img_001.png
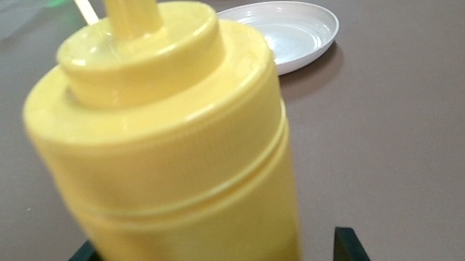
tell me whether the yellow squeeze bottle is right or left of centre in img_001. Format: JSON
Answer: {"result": "left"}
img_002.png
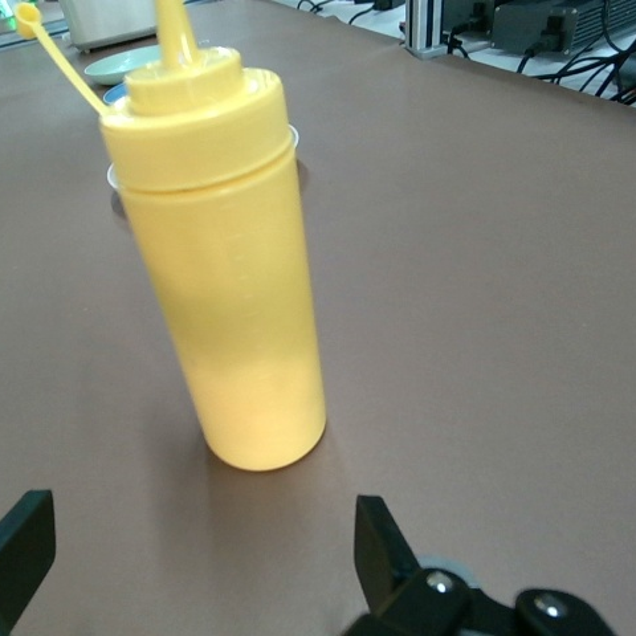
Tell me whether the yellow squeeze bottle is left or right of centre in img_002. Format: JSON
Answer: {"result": "left"}
